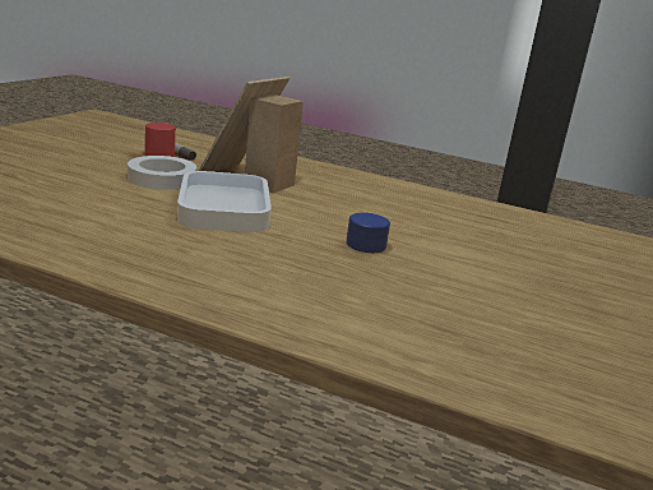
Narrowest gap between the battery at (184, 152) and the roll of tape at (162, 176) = 68 millimetres
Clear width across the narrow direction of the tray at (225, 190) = 118 millimetres
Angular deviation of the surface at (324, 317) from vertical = 90°
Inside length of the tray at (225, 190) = 170 millimetres
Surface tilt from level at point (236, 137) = 62°
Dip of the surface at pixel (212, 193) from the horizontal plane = 0°
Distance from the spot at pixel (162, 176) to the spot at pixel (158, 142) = 161 millimetres
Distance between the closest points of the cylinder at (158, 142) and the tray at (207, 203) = 152 millimetres
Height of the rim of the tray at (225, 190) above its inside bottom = 21 millimetres
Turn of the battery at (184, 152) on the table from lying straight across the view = 45°
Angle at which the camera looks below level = 22°
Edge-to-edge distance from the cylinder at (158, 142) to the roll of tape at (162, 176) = 48 millimetres
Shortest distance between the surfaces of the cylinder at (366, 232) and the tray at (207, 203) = 115 millimetres
